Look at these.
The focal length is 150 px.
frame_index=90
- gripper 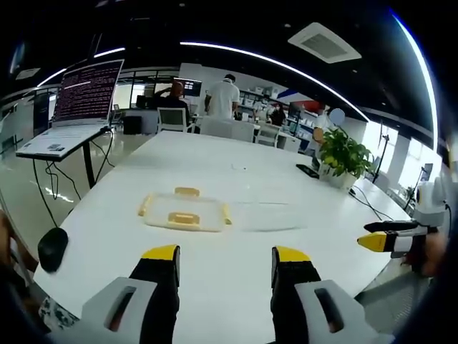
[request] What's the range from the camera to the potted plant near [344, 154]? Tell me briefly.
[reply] 617 millimeters or so.
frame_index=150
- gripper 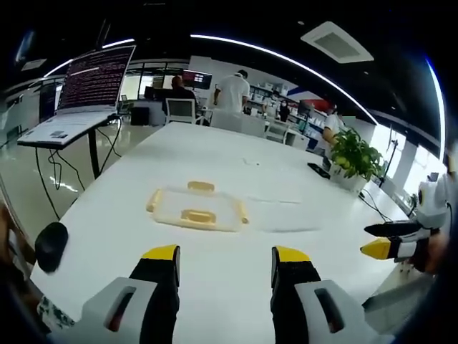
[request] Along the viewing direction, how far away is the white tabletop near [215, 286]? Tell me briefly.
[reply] Its depth is about 170 millimeters.
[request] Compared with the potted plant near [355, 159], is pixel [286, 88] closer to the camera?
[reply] nope
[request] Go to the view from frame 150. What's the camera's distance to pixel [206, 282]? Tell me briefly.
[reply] Depth: 173 millimeters.
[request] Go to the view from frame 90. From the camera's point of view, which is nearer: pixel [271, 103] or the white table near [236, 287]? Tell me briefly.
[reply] That's the white table near [236, 287].
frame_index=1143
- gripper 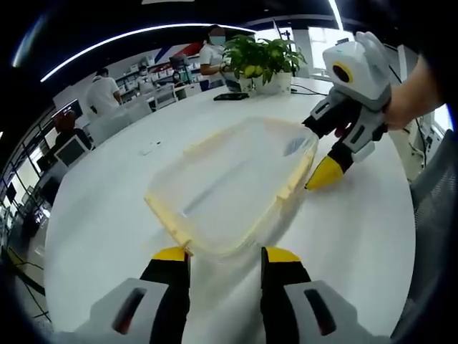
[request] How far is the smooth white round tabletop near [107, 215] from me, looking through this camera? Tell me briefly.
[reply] It's about 205 millimeters away.
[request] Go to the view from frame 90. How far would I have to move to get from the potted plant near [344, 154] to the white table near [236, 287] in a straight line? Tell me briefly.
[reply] roughly 804 millimeters
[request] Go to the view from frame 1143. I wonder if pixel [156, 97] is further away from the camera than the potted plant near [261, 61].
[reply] yep
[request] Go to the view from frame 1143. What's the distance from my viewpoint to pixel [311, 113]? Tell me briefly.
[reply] 176 millimeters or so.
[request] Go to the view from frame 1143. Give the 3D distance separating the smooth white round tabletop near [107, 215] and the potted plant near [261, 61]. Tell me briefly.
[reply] My estimate is 730 millimeters.
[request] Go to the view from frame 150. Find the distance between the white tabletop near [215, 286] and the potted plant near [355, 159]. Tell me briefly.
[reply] Looks like 839 millimeters.
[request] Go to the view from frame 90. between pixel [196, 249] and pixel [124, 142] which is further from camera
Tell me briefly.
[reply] Pixel [124, 142] is more distant.
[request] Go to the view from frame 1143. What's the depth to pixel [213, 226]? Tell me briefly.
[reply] That's 157 millimeters.
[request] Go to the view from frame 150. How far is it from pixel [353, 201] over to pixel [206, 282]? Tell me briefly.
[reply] About 732 millimeters, straight-line.
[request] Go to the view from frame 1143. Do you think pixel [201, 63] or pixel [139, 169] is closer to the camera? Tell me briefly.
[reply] Pretty sure it's pixel [139, 169].
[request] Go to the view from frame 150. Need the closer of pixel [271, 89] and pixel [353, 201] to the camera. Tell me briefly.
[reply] That would be pixel [353, 201].
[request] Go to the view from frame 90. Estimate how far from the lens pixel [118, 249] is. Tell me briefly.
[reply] That's 192 millimeters.
